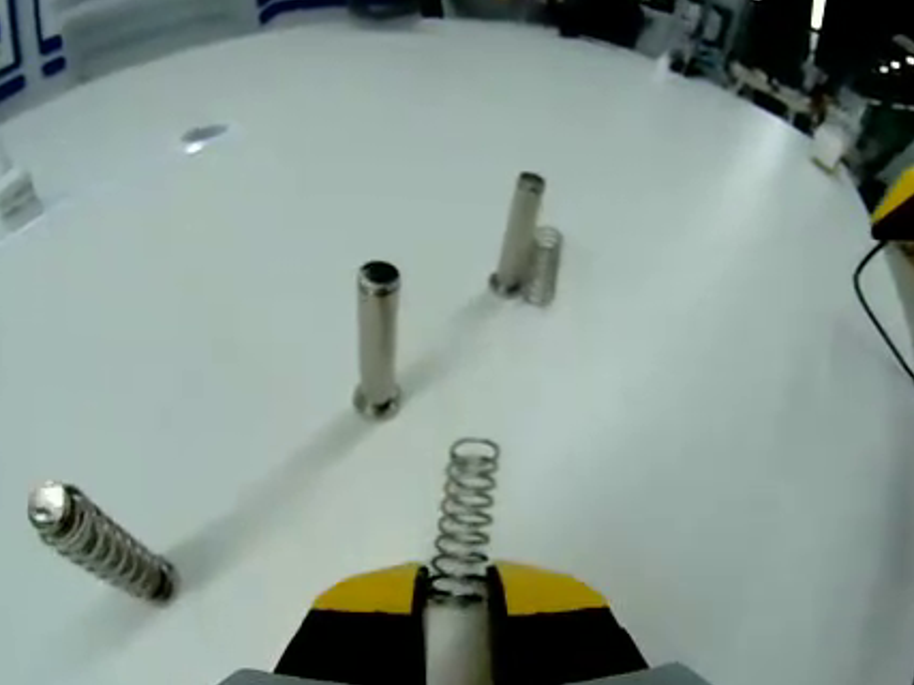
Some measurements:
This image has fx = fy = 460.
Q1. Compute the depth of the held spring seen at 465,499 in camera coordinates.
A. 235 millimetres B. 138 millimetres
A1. B.

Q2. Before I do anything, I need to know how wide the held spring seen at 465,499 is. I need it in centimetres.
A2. 1.6 centimetres

